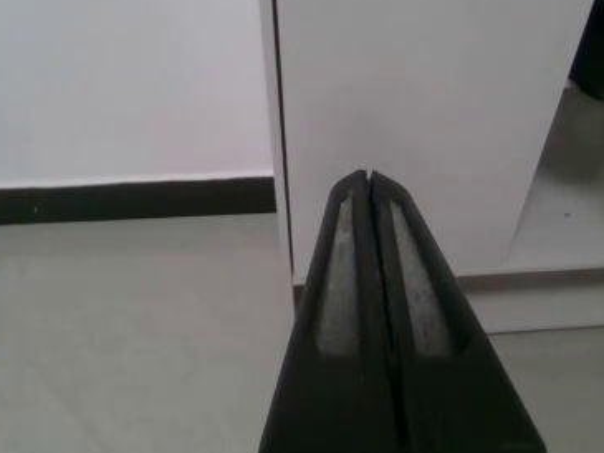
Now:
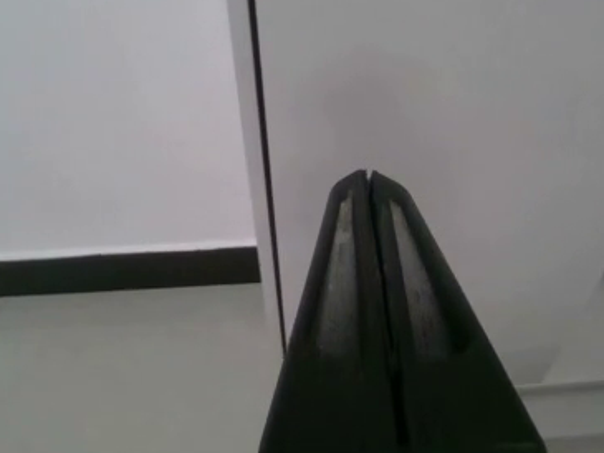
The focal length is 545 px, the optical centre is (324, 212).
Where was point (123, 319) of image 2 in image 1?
[148, 240]
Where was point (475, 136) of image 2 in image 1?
[435, 17]
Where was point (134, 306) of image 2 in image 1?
[158, 229]
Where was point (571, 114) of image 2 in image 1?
[504, 1]
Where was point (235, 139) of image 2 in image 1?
[248, 74]
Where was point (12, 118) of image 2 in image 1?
[61, 52]
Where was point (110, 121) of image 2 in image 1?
[143, 56]
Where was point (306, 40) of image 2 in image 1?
out of view
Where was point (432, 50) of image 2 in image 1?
out of view
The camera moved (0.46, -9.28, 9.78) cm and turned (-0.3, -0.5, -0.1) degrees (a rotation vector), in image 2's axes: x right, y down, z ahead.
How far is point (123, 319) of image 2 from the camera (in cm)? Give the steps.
Same point in image 1: (148, 240)
Lens distortion: small
With the camera's turn undone = (148, 240) rotated by (0.3, 0.5, 0.1) degrees = (153, 237)
Parallax in y = 237 - 319 = -82 px
Pixels from centre = 237 - 212 = 25 px
Depth = (focal length * move down - pixels from centre * move ahead) / parallax = (545 * (-9.28) - 25 * 9.78) / (-82) = (-5057.6 - 244.5) / (-82) = -5302.1 / (-82) = 64.7 cm
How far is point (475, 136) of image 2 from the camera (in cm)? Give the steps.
Same point in image 1: (435, 17)
Lens distortion: small
With the camera's turn undone = (435, 17) rotated by (0.3, 0.5, 0.1) degrees = (441, 14)
Parallax in y = 14 - 136 = -122 px
Pixels from centre = 14 - 212 = -198 px
Depth = (focal length * move down - pixels from centre * move ahead) / parallax = (545 * (-9.28) - (-198) * 9.78) / (-122) = (-5057.6 - (-1936.44)) / (-122) = -3121.16 / (-122) = 25.6 cm
